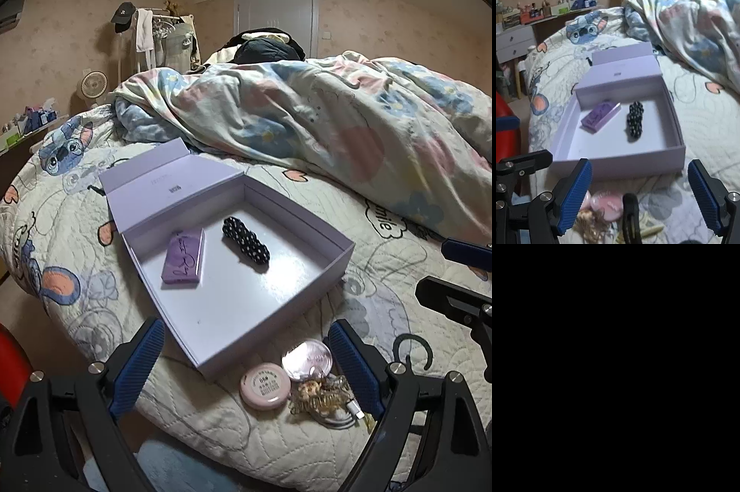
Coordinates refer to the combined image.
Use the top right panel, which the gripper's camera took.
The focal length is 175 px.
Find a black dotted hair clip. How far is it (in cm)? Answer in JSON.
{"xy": [634, 120], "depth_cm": 33.8}
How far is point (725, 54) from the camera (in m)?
0.420
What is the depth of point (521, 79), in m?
1.389
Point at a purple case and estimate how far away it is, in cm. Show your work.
Pixel: (600, 115)
Edge pixels: (585, 129), (613, 102)
Size in pixels = √((613 - 585)² + (129 - 102)²) = 39 px
Real size ≈ 9.2 cm
Depth = focal length × real size / size in pixels = 175 × 9.2 / 39 = 41.3 cm
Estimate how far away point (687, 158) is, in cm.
29.2
